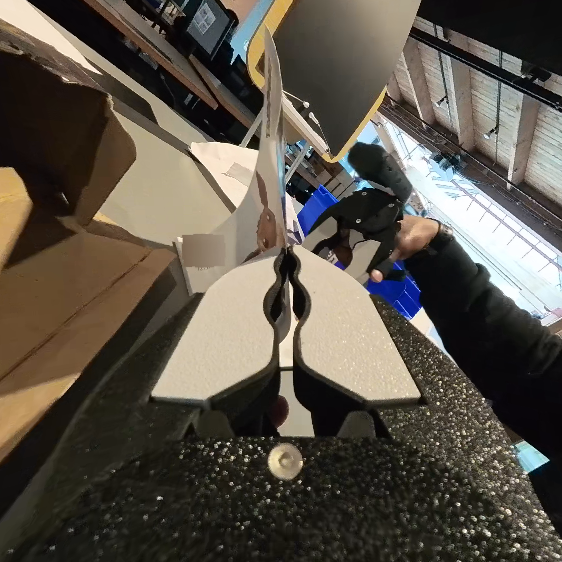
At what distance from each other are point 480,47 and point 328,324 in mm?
5612

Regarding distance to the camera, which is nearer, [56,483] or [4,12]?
[56,483]

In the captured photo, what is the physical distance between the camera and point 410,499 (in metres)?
0.04

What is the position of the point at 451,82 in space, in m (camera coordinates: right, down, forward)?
(2.818, -3.257, 4.342)

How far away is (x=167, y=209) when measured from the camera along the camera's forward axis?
10.93 inches

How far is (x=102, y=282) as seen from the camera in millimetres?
167

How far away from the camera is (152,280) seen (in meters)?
0.17

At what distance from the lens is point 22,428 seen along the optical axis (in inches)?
4.14

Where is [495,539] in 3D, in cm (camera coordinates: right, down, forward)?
(3.2, 3.8, 4.1)

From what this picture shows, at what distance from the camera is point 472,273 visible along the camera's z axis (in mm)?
367

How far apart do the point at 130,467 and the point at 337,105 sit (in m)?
0.73

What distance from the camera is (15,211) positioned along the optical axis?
156mm

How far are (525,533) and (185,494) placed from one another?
55 mm

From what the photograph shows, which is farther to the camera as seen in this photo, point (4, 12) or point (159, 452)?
point (4, 12)

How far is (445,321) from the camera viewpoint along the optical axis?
1.278 feet

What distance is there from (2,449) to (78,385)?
0.03 metres

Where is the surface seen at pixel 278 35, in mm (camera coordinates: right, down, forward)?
(-1, -439, 480)

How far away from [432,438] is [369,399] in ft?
0.04

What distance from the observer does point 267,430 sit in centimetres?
18.2

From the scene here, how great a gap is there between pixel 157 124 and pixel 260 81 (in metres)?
0.22
